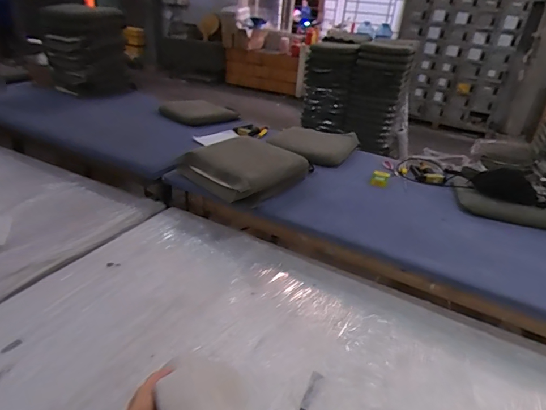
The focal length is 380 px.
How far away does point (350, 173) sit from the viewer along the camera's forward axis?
6.256 feet

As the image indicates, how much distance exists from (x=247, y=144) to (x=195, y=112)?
1012 millimetres

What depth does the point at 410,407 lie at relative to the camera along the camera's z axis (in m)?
0.937

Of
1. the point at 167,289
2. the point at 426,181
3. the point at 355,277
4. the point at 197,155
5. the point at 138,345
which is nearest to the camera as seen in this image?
the point at 138,345

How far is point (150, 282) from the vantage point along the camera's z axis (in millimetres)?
1265

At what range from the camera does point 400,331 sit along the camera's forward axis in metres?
1.183

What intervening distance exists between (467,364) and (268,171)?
1.006 metres

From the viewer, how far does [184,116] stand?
2.516 meters

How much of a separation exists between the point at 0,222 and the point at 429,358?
1.607 metres

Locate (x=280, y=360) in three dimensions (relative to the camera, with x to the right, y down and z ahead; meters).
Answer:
(0.020, 0.432, 1.048)

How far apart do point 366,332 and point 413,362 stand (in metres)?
0.156

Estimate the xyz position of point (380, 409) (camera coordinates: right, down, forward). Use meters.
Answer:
(0.266, 0.504, 0.929)

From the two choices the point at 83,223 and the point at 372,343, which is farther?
the point at 83,223

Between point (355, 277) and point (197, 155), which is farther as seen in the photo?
point (197, 155)

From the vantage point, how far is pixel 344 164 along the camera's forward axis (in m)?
1.989

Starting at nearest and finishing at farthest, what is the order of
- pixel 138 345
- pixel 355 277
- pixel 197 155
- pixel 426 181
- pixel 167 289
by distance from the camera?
1. pixel 138 345
2. pixel 167 289
3. pixel 355 277
4. pixel 197 155
5. pixel 426 181

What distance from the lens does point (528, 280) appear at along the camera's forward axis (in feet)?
4.186

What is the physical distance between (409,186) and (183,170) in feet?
3.493

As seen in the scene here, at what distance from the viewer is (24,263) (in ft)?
4.301

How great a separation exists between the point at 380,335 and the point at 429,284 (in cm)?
32.2

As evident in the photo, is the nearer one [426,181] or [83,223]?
[83,223]

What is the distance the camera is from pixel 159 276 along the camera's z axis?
1.299 metres

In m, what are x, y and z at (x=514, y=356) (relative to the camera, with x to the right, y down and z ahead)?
(0.738, 0.463, 1.153)
